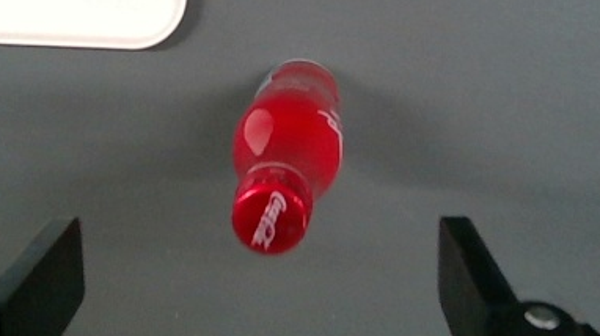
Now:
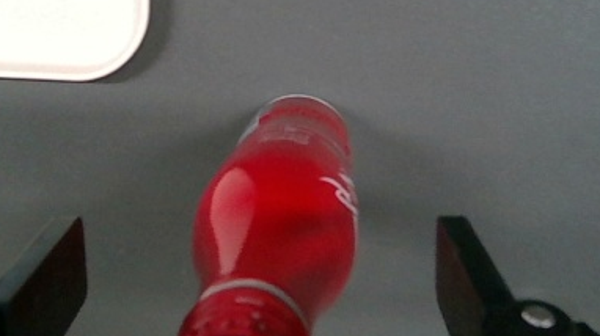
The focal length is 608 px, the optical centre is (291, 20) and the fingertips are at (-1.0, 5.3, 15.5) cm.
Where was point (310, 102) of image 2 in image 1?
[308, 64]
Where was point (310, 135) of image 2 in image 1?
[310, 87]
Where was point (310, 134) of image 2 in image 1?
[310, 86]
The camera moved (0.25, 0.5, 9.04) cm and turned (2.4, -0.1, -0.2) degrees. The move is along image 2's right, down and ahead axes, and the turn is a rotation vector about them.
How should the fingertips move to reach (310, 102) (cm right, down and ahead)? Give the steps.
In image 1: (308, 64)
Lens distortion: small, but the shift is too small to rely on once the turn is undone
Depth by eye ≈ 28.3 cm
Right of the camera = (x - centre x) × depth / focal length = (310 - 291) × 28.3 / 608 = 0.9 cm
Down from the camera = (y - centre y) × depth / focal length = (102 - 20) × 28.3 / 608 = 3.8 cm
Offset = (right, down, depth) - fingertips = (0.9, 3.8, 28.3) - (-1.0, 5.3, 15.5) = (1.9, -1.5, 12.8) cm
Between the fingers? no
